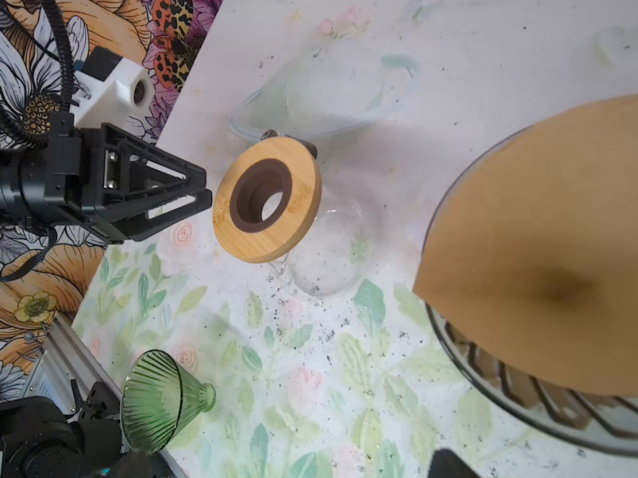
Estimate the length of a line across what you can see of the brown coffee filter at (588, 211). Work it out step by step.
Actual size ≈ 8.5 cm
Opposite edges: (588, 104), (588, 392)
Size in the image = 392 - 104 = 288 px
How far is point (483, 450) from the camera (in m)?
0.249
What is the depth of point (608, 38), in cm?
27.4
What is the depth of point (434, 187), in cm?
31.7
